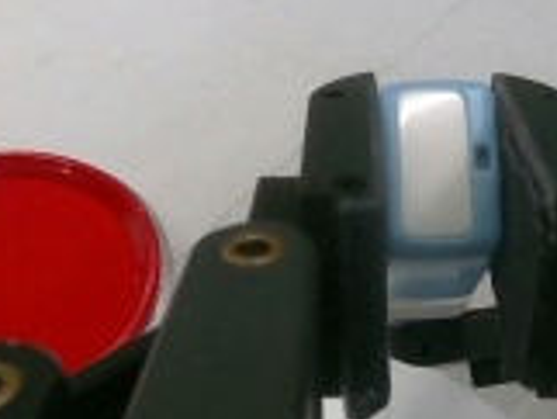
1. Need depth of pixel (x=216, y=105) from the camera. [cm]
roughly 25.6cm
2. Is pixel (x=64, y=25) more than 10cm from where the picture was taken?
yes
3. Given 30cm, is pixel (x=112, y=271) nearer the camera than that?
yes
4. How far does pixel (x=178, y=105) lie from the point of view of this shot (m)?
roughly 0.254m
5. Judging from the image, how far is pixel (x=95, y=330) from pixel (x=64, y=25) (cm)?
roughly 12.9cm
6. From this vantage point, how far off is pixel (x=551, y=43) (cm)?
roughly 30.3cm
